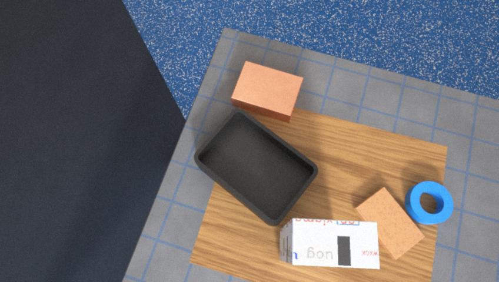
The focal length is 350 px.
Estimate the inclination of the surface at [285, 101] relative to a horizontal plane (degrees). 0
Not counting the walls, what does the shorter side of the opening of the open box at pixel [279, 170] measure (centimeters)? 8.9
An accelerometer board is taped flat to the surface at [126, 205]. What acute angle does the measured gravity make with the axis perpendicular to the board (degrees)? 90
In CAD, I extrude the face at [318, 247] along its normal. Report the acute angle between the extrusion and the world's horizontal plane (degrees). 90
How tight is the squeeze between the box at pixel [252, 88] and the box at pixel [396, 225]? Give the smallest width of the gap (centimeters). 15.1
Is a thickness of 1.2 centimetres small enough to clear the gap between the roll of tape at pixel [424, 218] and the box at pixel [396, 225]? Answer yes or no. no
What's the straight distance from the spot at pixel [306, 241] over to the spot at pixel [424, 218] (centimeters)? 23.4
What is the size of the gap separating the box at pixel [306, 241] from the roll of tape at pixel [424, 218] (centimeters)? 10.4
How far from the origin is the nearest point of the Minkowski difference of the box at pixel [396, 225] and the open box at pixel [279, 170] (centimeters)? 6.6
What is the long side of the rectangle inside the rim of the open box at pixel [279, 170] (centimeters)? 13.5
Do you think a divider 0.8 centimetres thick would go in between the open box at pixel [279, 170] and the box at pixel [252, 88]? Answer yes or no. yes
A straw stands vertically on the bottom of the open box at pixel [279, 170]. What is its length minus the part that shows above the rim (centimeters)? 2.9
